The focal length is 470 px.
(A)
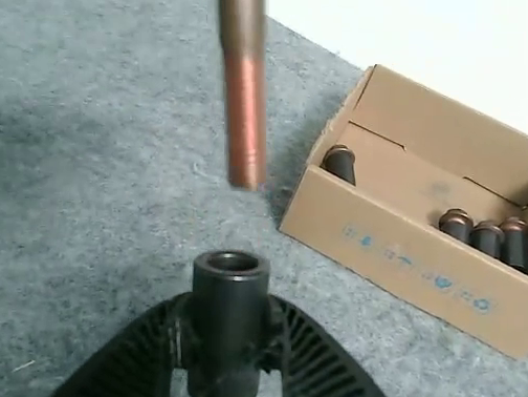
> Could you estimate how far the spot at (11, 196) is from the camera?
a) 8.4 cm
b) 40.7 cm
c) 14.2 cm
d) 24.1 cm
d
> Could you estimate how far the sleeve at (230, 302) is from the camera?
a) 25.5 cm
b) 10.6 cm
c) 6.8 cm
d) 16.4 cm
b
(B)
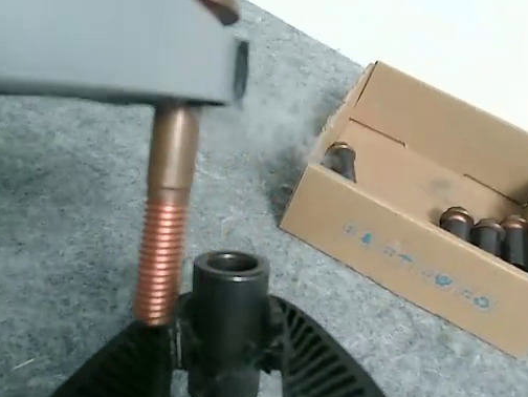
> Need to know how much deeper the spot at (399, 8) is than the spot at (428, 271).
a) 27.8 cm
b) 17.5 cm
b
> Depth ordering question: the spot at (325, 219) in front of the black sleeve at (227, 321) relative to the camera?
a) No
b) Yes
a
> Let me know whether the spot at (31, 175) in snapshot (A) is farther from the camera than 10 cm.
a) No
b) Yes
b
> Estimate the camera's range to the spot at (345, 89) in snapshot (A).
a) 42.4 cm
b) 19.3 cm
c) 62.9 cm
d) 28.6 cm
a
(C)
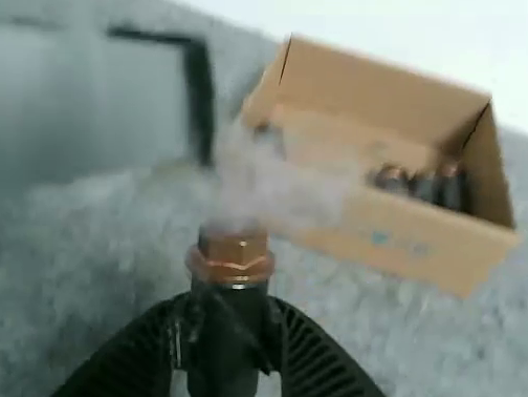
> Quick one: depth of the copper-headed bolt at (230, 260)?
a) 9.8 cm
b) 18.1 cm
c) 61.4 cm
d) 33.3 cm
a
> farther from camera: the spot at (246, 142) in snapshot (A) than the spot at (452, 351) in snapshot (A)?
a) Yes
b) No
b
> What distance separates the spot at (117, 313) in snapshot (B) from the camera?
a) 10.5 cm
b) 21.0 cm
b
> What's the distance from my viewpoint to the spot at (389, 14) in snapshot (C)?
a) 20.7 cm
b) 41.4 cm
b
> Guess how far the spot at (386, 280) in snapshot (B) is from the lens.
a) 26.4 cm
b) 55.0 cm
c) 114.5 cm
a
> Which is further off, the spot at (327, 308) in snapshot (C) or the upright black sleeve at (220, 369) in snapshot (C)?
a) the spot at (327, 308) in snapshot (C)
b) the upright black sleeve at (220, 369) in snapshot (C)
a
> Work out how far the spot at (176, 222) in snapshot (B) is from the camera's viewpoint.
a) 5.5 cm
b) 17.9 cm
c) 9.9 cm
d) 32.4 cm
c
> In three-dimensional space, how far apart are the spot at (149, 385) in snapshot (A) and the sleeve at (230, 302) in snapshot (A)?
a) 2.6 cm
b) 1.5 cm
a
